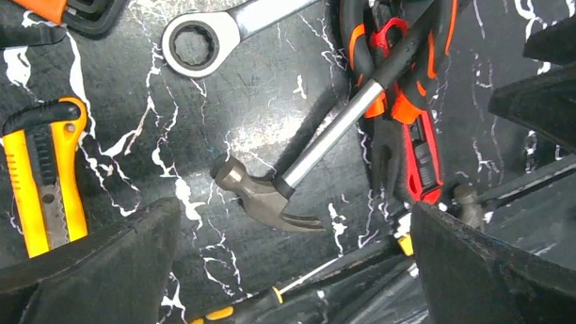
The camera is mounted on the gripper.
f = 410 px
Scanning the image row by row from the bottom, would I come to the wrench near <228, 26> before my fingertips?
Nope.
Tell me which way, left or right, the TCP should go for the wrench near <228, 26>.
Hmm, left.
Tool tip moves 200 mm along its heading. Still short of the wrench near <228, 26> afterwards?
nope
